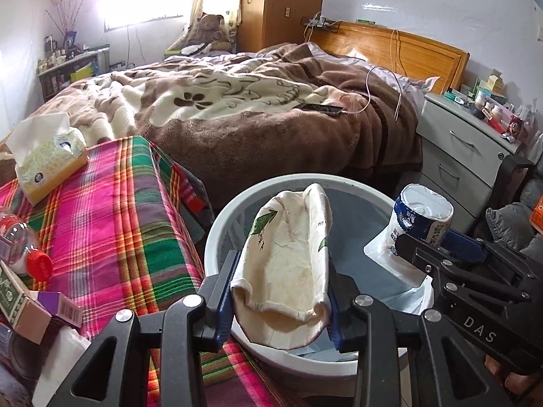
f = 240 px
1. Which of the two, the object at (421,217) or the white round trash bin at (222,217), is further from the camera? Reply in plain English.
The white round trash bin is more distant.
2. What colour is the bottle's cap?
The bottle's cap is red.
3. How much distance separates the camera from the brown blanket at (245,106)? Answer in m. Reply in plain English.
About 0.658m.
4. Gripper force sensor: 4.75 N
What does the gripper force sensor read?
4.75 N
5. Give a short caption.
A gripper holds an item over an open container in a cluttered room.
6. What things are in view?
Bed, blanket, tablecloth, tissue pack, bottle, bin, drawers, teddy bear, gripper
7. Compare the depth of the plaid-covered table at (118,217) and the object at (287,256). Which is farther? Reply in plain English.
Probably the plaid-covered table.
